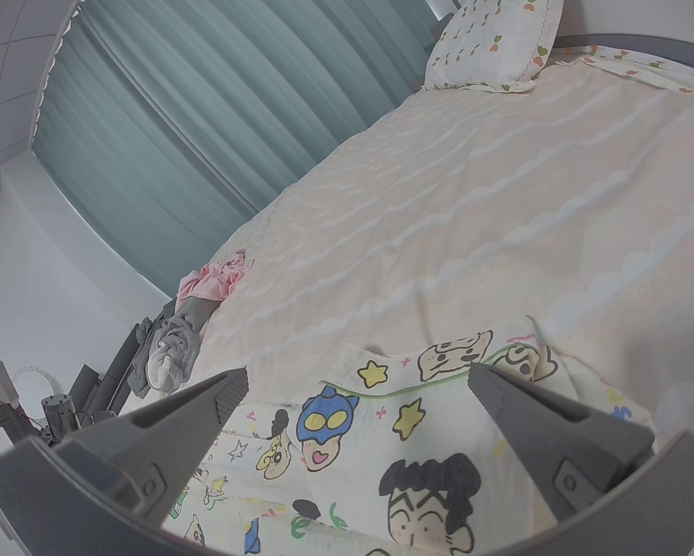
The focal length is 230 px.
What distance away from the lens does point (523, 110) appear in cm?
25.0

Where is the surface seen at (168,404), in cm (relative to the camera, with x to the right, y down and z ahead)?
(-5.2, 3.8, 5.5)

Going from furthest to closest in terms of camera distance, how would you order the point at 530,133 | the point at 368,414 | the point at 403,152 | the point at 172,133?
the point at 172,133, the point at 403,152, the point at 530,133, the point at 368,414

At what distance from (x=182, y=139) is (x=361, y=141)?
1327 mm

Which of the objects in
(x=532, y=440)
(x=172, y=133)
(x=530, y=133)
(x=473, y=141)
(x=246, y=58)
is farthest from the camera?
(x=172, y=133)

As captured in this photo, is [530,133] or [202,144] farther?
[202,144]

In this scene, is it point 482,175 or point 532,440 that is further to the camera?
point 482,175

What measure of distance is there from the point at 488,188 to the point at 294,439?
28.0 centimetres

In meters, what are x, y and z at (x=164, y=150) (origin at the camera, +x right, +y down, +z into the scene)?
(-1.319, -0.875, 1.279)

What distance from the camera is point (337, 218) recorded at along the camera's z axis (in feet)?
1.387

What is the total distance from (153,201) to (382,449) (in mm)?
2257

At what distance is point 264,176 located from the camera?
1.455 meters

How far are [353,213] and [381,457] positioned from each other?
34.9cm

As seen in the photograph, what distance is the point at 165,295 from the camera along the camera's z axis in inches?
87.57

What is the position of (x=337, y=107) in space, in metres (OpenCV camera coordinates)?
(-0.062, -0.985, 1.165)

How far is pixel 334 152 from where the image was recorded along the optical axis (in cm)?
102.5

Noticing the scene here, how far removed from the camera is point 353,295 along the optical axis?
251 mm

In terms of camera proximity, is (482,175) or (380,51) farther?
(380,51)

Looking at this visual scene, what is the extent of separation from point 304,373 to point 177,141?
1.828 metres

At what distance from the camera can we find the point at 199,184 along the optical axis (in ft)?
4.815

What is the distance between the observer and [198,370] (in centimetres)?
39.8

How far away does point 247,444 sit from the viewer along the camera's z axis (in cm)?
20.1

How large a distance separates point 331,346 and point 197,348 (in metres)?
0.411
